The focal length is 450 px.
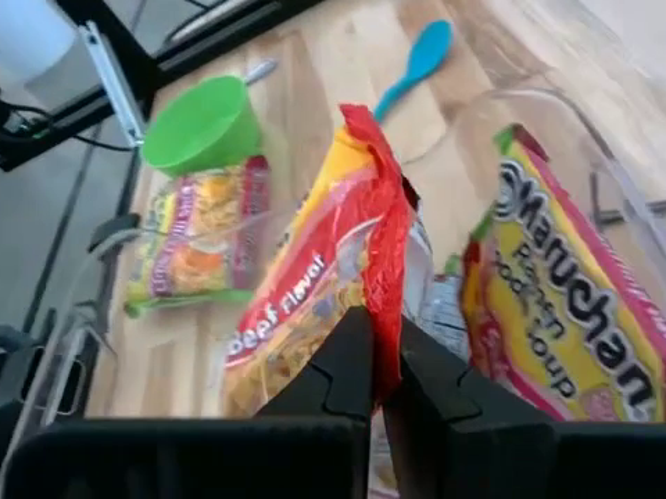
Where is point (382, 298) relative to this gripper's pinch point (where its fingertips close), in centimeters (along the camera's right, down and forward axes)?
(0.0, -0.8, -1.2)

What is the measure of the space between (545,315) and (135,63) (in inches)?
23.63

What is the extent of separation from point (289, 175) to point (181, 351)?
0.168 metres

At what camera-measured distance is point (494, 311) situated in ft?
0.591

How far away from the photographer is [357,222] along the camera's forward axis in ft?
0.371

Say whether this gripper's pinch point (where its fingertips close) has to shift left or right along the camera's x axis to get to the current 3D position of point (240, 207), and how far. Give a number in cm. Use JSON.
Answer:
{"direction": "left", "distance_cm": 8.1}

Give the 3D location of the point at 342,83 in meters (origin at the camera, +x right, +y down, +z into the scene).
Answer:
(0.009, -0.160, 0.434)

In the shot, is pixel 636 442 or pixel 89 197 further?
pixel 89 197

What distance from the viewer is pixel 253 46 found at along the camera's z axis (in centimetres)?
56.1

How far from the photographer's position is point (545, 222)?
154mm

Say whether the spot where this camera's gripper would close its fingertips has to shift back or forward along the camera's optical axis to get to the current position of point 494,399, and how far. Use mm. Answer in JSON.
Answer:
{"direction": "back", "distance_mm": 46}

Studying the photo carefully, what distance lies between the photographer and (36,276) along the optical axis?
2212 millimetres

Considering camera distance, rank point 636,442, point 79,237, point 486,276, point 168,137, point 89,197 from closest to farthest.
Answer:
point 636,442 < point 486,276 < point 168,137 < point 79,237 < point 89,197

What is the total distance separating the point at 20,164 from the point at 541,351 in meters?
0.766

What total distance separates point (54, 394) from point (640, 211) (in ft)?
1.291

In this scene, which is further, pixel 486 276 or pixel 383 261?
pixel 486 276

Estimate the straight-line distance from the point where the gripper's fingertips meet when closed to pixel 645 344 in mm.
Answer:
73

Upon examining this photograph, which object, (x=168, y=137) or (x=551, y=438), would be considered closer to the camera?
(x=551, y=438)

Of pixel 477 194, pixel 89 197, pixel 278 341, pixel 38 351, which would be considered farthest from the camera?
pixel 89 197

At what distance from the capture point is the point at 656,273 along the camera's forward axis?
22.3 centimetres

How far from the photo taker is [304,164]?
389 mm

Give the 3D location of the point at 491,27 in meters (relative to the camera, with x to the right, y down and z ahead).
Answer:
(0.137, -0.192, 0.386)

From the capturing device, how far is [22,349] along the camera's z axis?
1.052ft

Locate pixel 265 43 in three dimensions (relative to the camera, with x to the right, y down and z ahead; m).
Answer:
(-0.082, -0.252, 0.550)

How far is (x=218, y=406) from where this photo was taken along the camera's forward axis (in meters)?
0.290

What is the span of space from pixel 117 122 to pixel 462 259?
0.577 meters

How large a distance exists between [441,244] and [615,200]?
0.327 ft
